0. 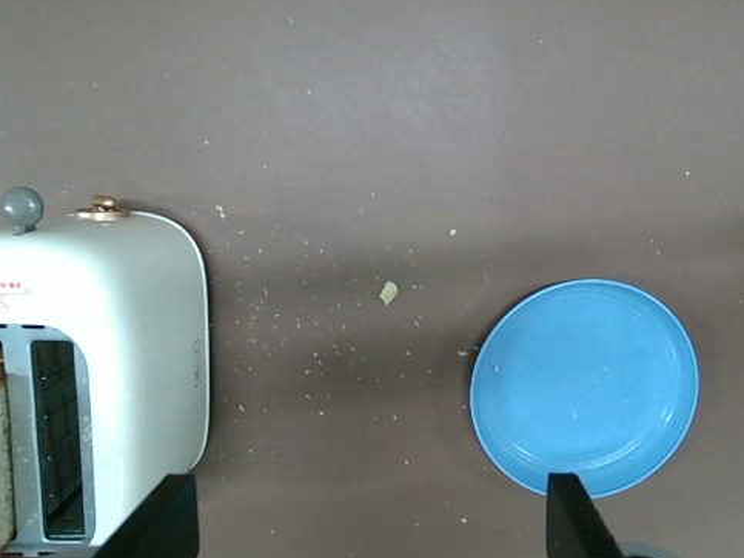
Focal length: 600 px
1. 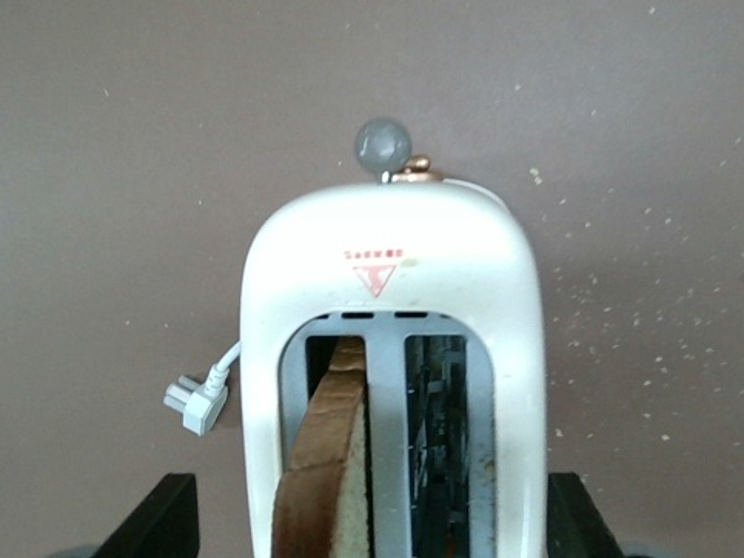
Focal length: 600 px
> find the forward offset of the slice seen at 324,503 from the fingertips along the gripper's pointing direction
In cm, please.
2.3
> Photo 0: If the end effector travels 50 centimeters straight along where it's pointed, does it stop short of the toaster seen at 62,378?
no
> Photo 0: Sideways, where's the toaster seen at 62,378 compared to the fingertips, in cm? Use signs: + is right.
-21.5
